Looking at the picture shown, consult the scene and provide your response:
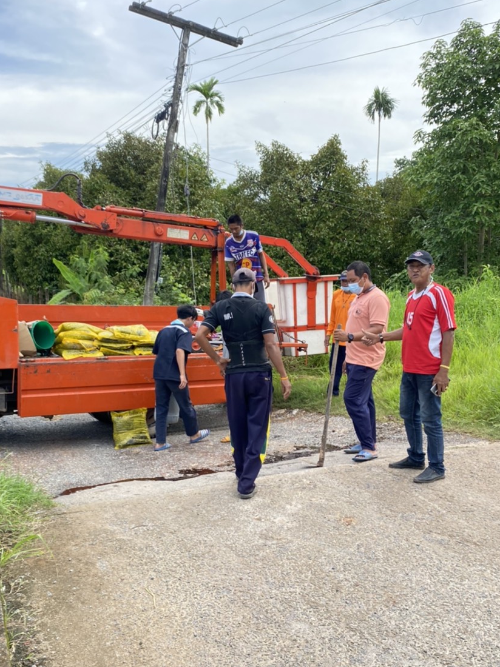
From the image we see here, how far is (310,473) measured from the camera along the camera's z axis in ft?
16.0

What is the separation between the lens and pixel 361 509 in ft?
13.6

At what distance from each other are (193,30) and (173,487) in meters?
13.9

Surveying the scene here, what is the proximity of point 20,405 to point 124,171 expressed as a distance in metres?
14.1

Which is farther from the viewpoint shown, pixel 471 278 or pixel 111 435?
pixel 471 278

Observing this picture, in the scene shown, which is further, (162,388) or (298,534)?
(162,388)

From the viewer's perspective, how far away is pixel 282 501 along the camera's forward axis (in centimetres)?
428

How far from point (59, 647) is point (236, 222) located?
6.10m

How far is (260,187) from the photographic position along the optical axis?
20385 mm

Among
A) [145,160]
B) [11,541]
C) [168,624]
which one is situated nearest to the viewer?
[168,624]

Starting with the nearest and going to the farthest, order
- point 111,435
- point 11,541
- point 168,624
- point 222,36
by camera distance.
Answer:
point 168,624 → point 11,541 → point 111,435 → point 222,36

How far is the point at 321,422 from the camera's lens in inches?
314

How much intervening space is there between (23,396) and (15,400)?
9.8 inches

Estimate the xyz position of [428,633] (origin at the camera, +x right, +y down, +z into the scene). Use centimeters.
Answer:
(78, 132, 273)

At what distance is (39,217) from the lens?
750cm

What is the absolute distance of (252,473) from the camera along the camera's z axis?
4.43 metres

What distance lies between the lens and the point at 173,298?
664 inches

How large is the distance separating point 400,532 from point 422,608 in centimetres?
87

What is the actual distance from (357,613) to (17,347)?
204 inches

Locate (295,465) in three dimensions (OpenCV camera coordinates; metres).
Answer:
(0.42, 1.22, 5.74)

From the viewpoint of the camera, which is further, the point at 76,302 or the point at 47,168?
the point at 47,168

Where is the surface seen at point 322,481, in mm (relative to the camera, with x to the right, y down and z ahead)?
(538, 1102, 4652)

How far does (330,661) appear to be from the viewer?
2.53 meters
